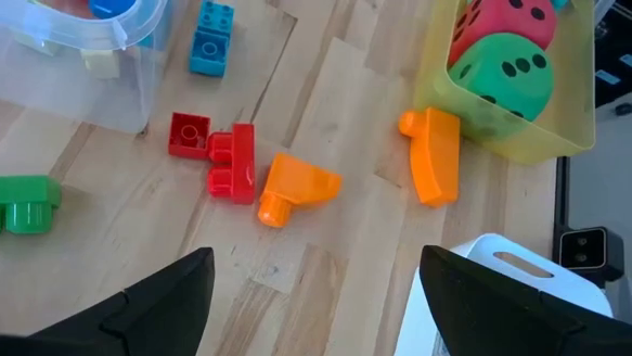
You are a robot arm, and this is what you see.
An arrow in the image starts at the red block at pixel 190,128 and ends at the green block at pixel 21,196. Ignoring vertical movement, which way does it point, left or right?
left
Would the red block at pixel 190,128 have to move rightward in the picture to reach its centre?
yes
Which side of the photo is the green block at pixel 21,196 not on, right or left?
right
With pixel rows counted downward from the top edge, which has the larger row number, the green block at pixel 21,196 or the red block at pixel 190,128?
the green block
